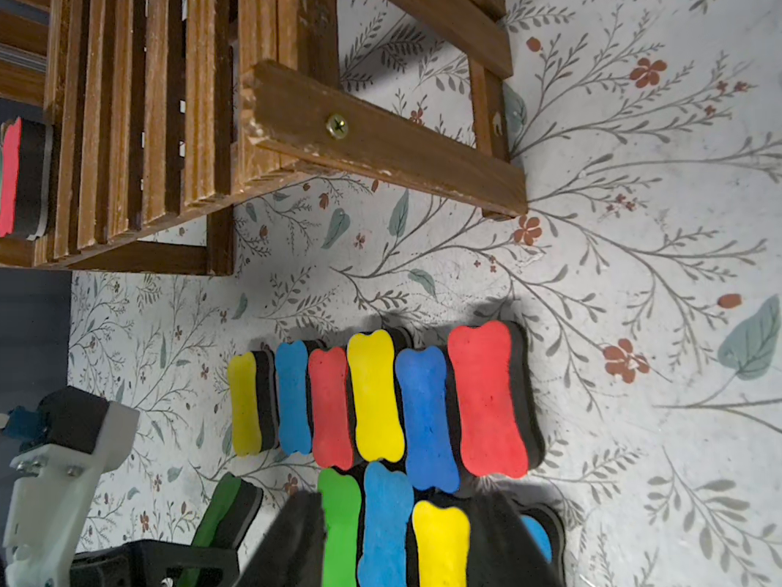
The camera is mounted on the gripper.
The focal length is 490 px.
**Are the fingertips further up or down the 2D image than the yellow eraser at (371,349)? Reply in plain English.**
In the 2D image, the fingertips appear further down.

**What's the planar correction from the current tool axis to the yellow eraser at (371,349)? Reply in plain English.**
The sideways and vertical offset from the gripper's axis to the yellow eraser at (371,349) is 20 millimetres left and 108 millimetres down.

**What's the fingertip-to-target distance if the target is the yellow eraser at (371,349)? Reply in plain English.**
The gap between the jaw tips and the yellow eraser at (371,349) is about 212 millimetres.

